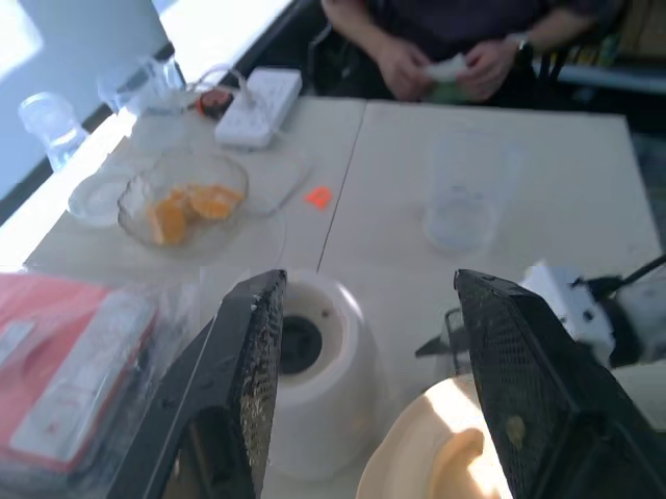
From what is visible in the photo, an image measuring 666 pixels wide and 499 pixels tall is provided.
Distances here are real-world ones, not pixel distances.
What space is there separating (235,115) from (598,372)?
2.082 feet

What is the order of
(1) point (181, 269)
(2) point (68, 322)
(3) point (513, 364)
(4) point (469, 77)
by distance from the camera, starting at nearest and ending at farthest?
(3) point (513, 364) → (2) point (68, 322) → (1) point (181, 269) → (4) point (469, 77)

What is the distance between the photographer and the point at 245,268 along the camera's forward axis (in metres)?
0.49

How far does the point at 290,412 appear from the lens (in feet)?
0.84

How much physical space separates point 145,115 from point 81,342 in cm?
36.9

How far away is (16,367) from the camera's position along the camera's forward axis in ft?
1.19

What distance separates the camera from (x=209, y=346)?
0.07m

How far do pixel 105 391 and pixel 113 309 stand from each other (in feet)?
0.26

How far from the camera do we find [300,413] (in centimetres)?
25.6

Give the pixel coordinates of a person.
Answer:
[458, 21]

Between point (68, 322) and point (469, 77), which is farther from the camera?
point (469, 77)

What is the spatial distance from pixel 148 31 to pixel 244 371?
101.7cm

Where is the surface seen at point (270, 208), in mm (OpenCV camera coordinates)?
(-80, -58, 540)

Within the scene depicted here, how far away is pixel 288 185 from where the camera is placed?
1.849ft

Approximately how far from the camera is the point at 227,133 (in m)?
0.60

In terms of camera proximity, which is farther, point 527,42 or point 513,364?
point 527,42

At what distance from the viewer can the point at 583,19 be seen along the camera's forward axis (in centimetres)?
80.6

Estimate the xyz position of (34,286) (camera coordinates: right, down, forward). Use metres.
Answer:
(-0.310, 0.036, 0.427)
